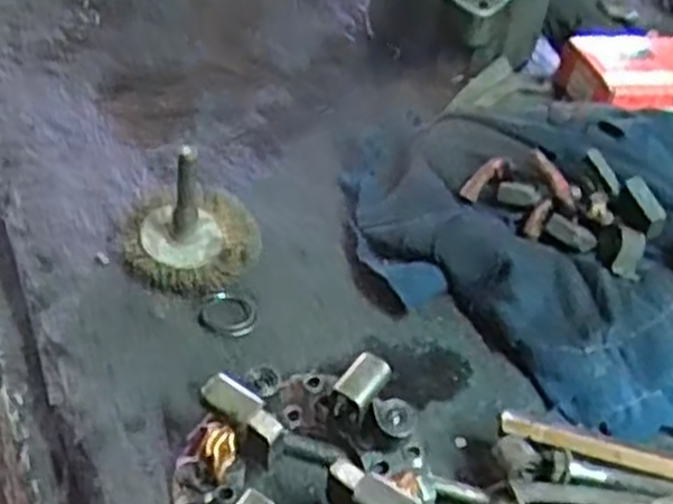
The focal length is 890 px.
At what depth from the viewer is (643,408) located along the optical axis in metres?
0.283

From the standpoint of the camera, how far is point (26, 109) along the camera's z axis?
35.0 cm

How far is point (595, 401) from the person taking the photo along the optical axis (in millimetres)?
281

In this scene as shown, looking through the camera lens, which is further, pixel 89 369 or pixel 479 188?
pixel 479 188

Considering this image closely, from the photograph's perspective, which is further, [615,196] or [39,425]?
[615,196]

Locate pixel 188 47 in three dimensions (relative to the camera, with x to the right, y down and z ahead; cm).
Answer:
(-6.4, -8.9, 38.9)

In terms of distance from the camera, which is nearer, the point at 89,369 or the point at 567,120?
the point at 89,369

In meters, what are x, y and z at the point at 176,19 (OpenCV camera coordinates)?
(-0.072, -0.104, 0.401)

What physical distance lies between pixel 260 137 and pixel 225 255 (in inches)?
3.01

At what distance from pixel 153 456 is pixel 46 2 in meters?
0.236

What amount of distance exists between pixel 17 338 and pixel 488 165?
17.6 centimetres

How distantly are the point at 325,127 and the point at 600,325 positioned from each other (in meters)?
0.138

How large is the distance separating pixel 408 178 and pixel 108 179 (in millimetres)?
113

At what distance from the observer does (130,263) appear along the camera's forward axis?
301 mm

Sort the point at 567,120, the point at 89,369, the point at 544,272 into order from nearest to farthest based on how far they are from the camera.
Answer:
the point at 89,369, the point at 544,272, the point at 567,120

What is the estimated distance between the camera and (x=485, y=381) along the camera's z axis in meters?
0.290

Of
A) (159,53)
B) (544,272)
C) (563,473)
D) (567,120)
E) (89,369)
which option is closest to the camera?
(563,473)

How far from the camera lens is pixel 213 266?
11.85 inches

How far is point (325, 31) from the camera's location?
1.342 ft

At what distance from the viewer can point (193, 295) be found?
0.297 meters

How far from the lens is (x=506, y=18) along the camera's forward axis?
0.384 m

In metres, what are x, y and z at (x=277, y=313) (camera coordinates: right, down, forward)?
(-0.020, 0.021, 0.298)

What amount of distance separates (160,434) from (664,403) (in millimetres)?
158
